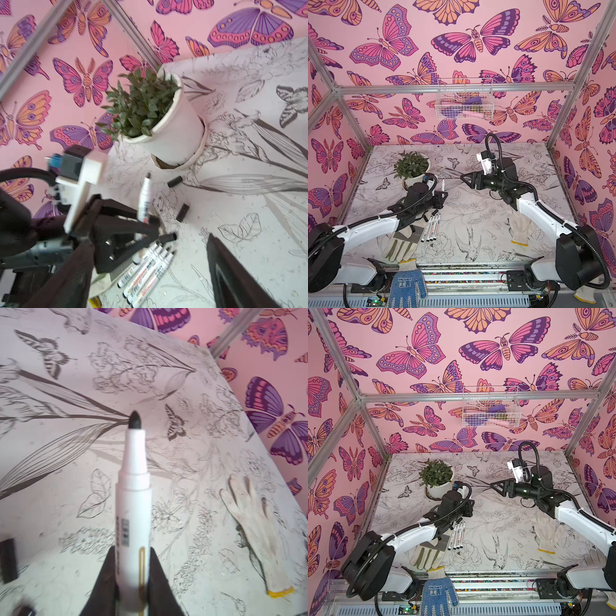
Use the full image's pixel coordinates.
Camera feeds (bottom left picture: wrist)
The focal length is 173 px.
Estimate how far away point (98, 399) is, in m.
0.30
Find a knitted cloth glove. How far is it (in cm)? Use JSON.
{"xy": [254, 521], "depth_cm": 35.8}
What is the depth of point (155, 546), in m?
0.24
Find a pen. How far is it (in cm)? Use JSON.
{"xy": [132, 494], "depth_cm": 5.8}
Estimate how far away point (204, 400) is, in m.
0.48
